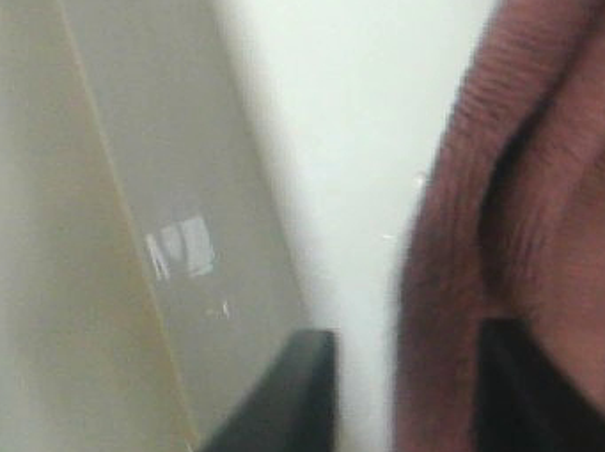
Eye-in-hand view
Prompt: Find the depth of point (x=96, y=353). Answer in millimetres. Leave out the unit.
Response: 298

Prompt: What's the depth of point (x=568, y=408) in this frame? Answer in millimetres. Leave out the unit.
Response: 92

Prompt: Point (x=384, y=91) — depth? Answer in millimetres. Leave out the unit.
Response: 304

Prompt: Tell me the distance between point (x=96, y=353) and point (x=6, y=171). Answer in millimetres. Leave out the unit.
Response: 65

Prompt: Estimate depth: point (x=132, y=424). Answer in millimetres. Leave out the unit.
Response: 307

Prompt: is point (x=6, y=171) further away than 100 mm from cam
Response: yes

